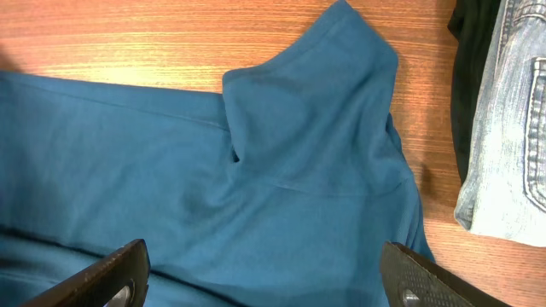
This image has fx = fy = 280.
**Question:** Tell me which way, left or right, the TCP should go for the pale blue garment @ column 501, row 204.
**Answer:** From what I can see, right.

**Question:** The soft dark blue short-sleeved shirt @ column 252, row 175 is on the left or the right of the end effector?
**Answer:** Easy: left.

**Question:** In the direction the gripper is pointing, how far off is the soft dark blue short-sleeved shirt @ column 252, row 175?
**Answer:** About 180 mm along the axis.

**Question:** How far away does the pale blue garment @ column 501, row 204 sit from the point where this was shot?
**Answer:** 213 mm or so.

